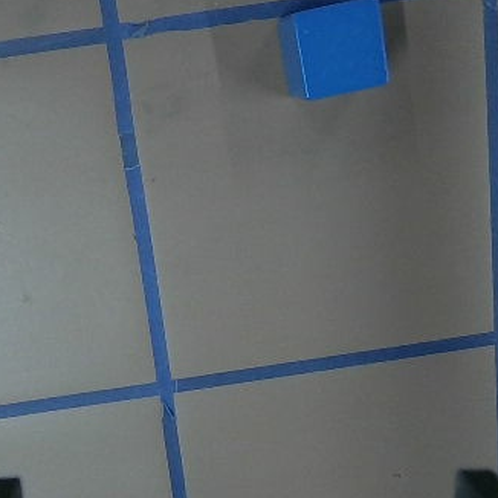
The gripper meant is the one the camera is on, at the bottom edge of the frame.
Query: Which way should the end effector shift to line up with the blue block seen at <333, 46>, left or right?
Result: Hmm, right.
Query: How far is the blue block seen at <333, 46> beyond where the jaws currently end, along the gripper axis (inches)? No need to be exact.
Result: About 10 in.
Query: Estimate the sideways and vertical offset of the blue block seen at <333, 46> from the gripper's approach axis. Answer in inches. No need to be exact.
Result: The gripper should go 3 in right and 5 in up.
